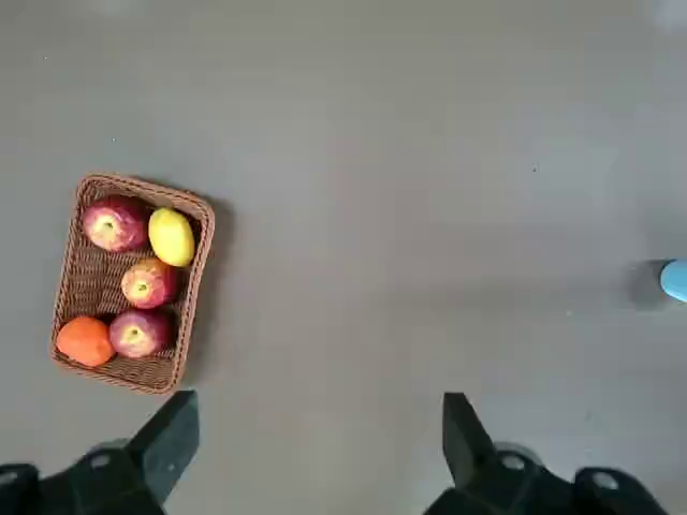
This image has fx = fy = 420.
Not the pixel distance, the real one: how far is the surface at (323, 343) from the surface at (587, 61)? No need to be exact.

I get 22 inches.

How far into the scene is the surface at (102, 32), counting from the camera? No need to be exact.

Roughly 23 inches.

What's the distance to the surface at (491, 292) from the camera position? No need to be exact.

The depth is 25 inches.

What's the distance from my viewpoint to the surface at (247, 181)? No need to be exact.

Depth: 24 inches.

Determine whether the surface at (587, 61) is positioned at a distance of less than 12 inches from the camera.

No.

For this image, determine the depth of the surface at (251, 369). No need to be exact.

The camera is 26 inches from the surface at (251, 369).

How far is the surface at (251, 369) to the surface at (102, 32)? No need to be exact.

Roughly 21 inches.

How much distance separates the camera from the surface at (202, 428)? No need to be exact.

The surface at (202, 428) sits about 27 inches away.

